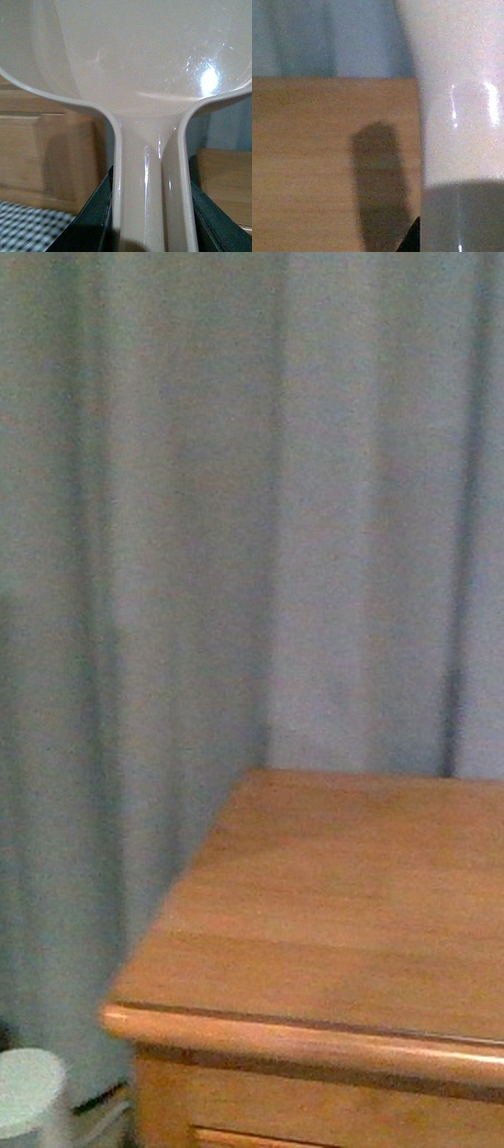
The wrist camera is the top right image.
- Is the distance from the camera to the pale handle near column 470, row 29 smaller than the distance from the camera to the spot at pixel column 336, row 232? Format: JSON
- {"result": true}
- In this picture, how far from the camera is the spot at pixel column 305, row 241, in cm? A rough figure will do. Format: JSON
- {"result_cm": 46}
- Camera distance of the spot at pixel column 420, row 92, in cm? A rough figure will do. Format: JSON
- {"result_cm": 9}
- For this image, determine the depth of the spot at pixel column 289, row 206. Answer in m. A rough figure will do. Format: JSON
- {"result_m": 0.50}
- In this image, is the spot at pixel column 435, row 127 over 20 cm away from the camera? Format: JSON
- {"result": false}
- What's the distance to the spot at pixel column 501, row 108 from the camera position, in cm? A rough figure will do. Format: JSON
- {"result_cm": 8}
